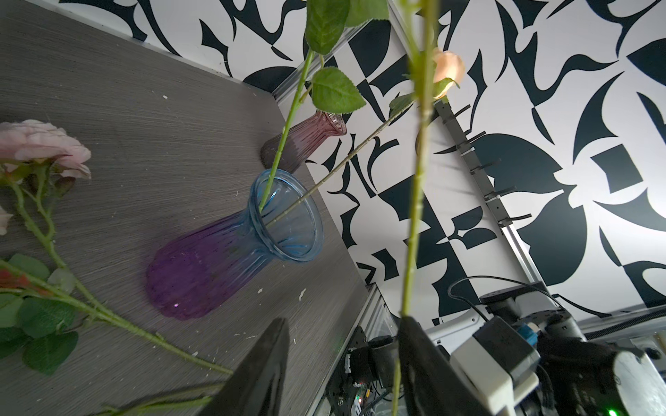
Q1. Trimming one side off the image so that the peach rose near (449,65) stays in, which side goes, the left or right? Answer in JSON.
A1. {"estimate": "left"}

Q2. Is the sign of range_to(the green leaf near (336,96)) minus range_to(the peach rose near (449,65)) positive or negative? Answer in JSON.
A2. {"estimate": "negative"}

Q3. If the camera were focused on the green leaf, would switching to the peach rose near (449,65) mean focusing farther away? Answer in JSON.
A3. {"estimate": "yes"}

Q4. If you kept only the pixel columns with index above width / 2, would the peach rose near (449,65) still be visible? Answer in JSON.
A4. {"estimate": "yes"}

